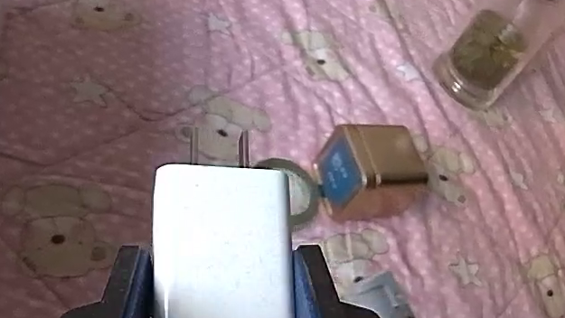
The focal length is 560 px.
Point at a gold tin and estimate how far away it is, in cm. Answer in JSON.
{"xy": [372, 170], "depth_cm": 31.4}
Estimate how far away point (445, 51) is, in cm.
48.1
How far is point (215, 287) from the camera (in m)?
0.109
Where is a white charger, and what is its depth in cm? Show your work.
Position in the image: (220, 260)
Edges: (152, 261), (291, 259)
Apparent size = √((291 - 152)² + (261 - 259)²) = 139 px
Physical size ≈ 2.9 cm
Distance = focal length · physical size / apparent size = 560 · 2.9 / 139 = 11.7 cm
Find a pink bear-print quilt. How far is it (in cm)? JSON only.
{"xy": [185, 24], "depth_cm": 41.3}
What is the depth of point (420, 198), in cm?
37.3
